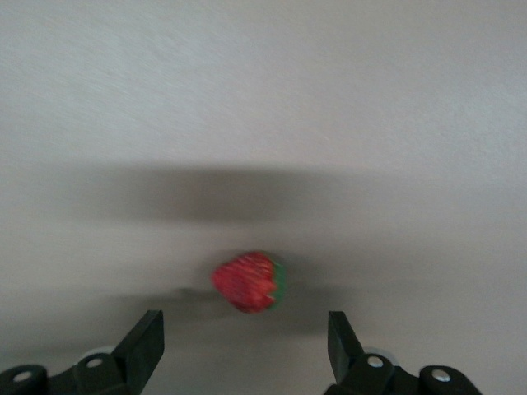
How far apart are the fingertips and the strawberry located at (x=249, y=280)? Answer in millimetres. approx 21 mm
